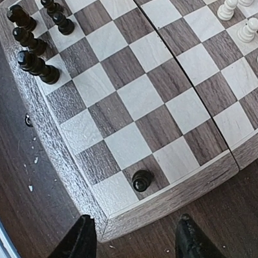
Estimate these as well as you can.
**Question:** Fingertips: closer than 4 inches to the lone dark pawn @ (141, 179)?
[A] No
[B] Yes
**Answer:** B

